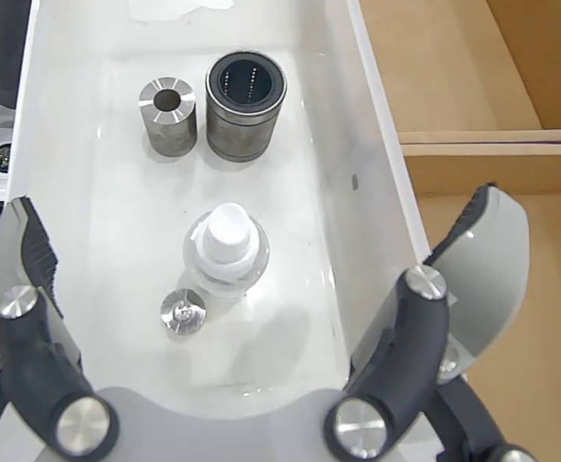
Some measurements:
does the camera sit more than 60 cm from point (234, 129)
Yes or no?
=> no
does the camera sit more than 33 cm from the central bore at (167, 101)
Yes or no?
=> no
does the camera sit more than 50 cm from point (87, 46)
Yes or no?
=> no
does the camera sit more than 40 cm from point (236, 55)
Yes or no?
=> no
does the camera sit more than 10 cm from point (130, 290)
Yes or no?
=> yes
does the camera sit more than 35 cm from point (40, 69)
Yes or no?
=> no
